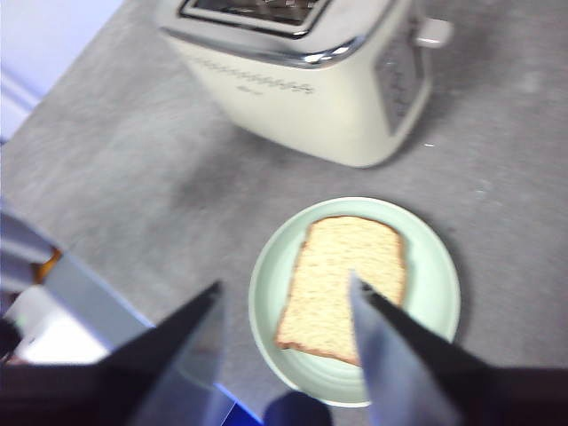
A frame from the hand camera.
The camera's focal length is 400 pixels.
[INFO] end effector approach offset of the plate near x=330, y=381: 7.1 inches.
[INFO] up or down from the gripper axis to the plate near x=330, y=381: Down.
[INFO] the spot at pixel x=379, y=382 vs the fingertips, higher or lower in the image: Lower.
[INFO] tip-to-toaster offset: Right by 1.0 inches, then up by 2.2 inches, then forward by 9.3 inches.
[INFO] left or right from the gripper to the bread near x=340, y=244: Right.
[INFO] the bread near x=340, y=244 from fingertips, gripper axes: Right by 2.0 inches, then down by 4.2 inches, then forward by 10.4 inches.
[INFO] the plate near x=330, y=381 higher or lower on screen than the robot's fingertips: Lower.
